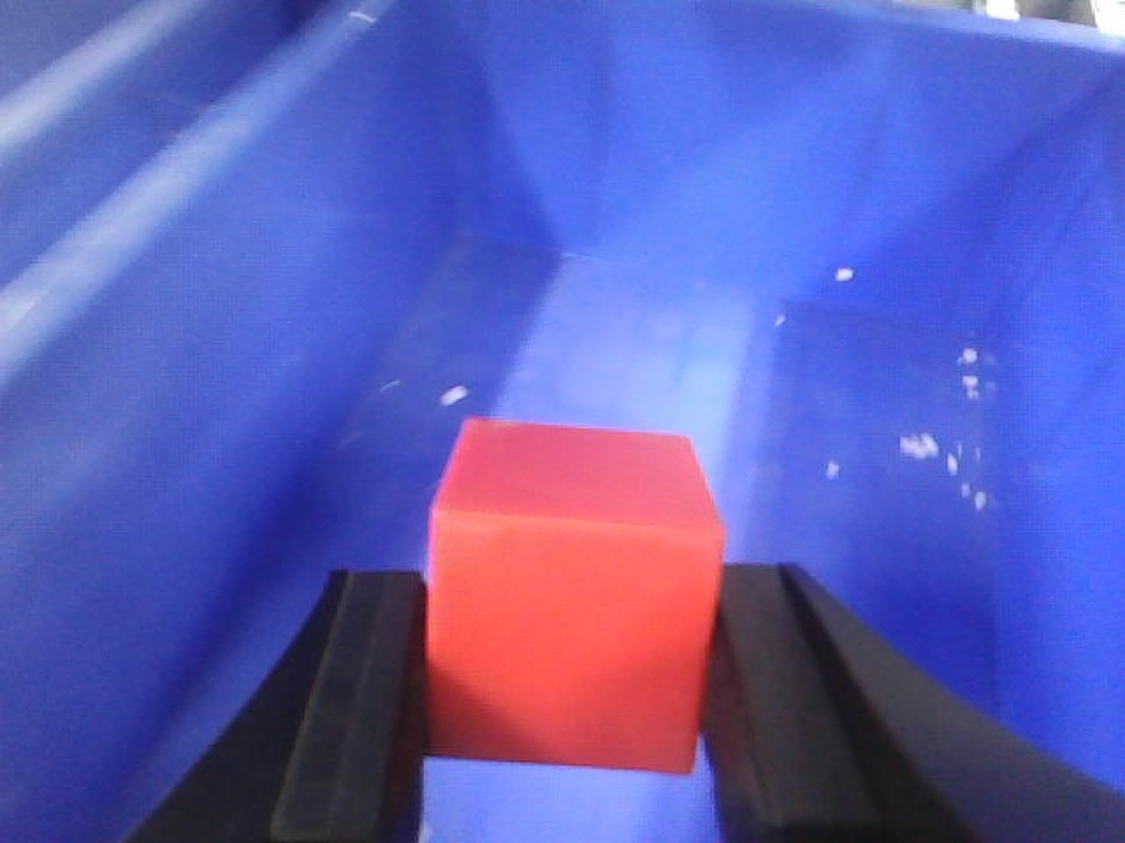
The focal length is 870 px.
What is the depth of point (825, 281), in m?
0.487
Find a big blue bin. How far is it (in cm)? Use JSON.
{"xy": [802, 236], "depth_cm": 47.2}
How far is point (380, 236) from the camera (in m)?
0.429
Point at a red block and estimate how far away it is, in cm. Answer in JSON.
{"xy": [575, 536], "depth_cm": 10.1}
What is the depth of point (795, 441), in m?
0.430
